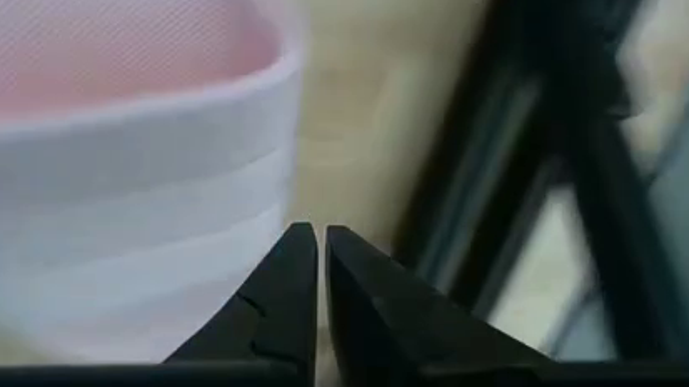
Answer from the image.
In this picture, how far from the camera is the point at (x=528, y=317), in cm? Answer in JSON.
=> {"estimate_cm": 38}
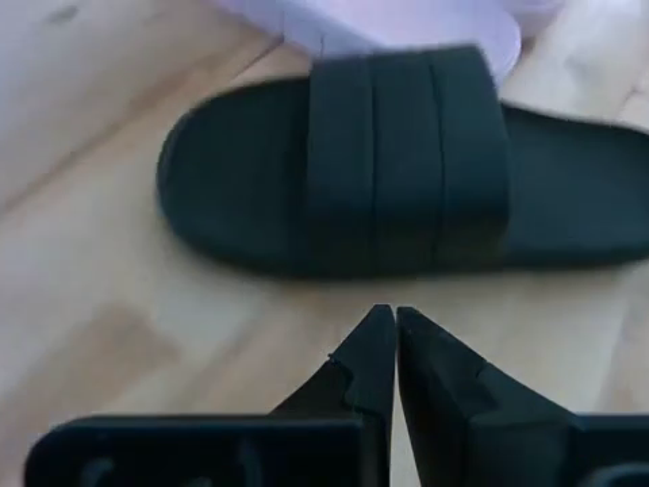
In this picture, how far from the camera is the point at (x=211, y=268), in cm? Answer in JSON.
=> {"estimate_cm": 18}
